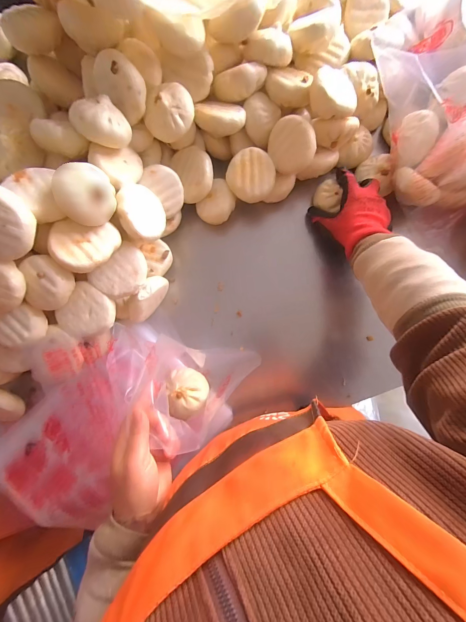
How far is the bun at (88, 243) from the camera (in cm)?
38.6
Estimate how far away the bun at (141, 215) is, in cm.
41.9
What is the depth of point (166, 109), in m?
0.38
